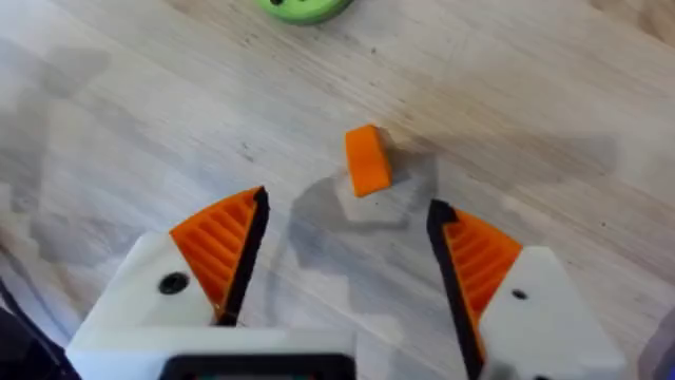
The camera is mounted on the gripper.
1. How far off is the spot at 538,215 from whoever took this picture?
27.8 cm
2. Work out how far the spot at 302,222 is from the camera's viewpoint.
30.5 cm
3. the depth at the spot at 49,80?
32.9 cm
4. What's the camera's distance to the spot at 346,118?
29.3 cm
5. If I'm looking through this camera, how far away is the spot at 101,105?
32.3 cm
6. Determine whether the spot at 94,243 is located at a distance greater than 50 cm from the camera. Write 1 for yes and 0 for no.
0
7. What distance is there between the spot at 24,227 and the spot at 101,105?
13.5 cm
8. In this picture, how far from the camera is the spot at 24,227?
34.4 cm
